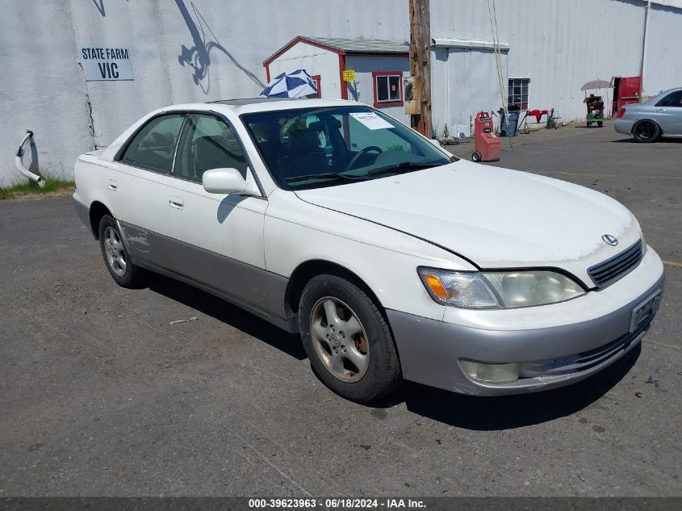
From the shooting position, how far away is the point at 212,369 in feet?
12.4

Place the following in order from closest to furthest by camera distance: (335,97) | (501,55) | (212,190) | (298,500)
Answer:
1. (298,500)
2. (212,190)
3. (335,97)
4. (501,55)

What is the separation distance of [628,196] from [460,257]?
6.52 meters

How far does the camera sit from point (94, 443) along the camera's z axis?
302 cm

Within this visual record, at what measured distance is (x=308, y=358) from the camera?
3693 mm

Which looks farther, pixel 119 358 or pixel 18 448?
pixel 119 358

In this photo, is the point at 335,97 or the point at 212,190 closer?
the point at 212,190

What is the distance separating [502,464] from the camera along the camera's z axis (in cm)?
270

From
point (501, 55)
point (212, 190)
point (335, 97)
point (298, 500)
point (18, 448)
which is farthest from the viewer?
point (501, 55)

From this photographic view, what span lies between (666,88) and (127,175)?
3237cm

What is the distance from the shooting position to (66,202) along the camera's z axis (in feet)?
33.9

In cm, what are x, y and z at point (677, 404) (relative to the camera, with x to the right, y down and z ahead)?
(174, 77, 308)

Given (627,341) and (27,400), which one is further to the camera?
(27,400)

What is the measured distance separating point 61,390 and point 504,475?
259cm

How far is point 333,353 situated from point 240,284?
33.0 inches

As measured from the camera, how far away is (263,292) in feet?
11.8

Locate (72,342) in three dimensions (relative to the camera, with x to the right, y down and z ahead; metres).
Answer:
(-1.92, 0.62, 4.27)

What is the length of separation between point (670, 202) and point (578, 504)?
6.49 meters

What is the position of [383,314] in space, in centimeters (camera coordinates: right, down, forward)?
(21, 29, 294)

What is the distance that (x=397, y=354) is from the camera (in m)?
2.94

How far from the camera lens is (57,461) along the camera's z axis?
2.89 meters

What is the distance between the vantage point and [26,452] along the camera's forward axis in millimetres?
2971

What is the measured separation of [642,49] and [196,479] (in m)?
31.2
